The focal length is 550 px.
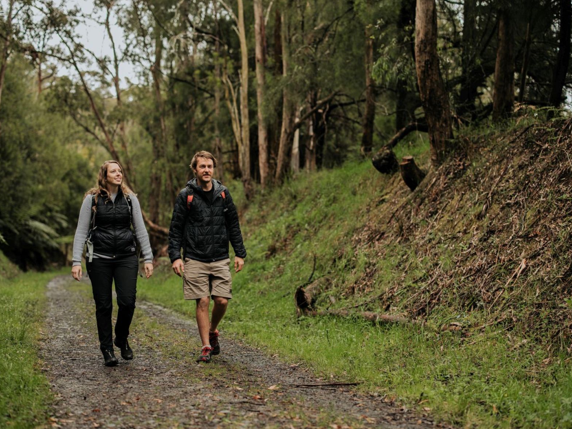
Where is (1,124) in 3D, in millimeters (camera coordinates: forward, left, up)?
(27727, 14394, 4532)

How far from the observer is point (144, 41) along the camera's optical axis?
88.6 ft

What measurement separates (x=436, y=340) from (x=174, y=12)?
2251 cm

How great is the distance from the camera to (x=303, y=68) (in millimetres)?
17244

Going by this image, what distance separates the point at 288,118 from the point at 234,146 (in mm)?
12133

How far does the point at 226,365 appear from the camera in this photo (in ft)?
20.4

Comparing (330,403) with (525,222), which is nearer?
(330,403)

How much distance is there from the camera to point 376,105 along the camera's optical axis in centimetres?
1642

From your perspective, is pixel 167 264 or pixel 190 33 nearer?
pixel 167 264

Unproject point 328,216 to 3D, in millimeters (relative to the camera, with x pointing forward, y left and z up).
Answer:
(14123, -1086, -51)

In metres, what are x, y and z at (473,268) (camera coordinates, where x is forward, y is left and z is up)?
(7.67, -2.59, -0.74)

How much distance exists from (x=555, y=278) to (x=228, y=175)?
29.0 metres

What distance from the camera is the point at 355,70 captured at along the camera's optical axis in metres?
16.6

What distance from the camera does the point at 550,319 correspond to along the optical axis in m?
5.90

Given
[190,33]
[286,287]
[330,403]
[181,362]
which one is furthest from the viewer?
[190,33]

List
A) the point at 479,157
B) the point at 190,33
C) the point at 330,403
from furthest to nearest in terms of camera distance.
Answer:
the point at 190,33 > the point at 479,157 > the point at 330,403

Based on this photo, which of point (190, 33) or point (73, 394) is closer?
point (73, 394)

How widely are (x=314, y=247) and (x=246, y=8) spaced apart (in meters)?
15.0

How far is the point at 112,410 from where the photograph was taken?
4.36 metres

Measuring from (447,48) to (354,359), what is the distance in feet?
32.4

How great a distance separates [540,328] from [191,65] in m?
23.9

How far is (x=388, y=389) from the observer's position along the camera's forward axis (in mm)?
5160

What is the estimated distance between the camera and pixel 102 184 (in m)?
6.13
